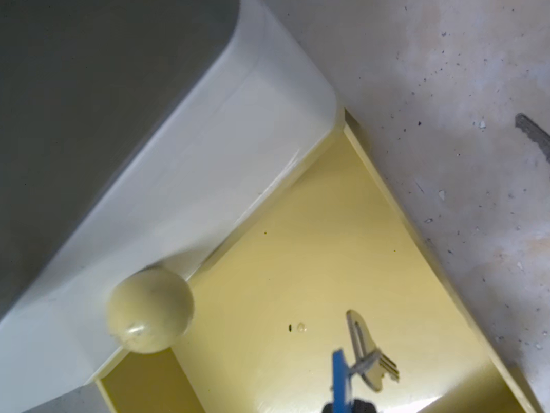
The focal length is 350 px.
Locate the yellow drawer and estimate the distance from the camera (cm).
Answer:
(300, 265), 22.6 cm

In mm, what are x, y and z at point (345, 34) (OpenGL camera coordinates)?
(48, 103, -223)

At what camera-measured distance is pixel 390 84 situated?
0.208 m

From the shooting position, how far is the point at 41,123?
7.0cm

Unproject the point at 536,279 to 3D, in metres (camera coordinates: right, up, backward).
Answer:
(0.145, -0.037, -0.166)

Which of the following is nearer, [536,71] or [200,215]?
[200,215]

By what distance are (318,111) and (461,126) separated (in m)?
0.111

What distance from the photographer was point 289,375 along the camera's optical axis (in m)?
0.228

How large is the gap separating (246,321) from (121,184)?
167 millimetres

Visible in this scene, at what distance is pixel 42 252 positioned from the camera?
0.096 m

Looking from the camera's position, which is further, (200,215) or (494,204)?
(494,204)

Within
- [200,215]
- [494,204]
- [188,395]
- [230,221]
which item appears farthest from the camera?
[188,395]

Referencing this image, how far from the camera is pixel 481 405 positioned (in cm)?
17.4

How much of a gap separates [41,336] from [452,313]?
0.190 meters

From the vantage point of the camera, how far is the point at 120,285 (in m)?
0.134

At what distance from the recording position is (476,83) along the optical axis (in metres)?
0.186

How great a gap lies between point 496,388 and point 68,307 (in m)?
0.206

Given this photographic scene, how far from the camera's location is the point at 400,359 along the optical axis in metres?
0.197
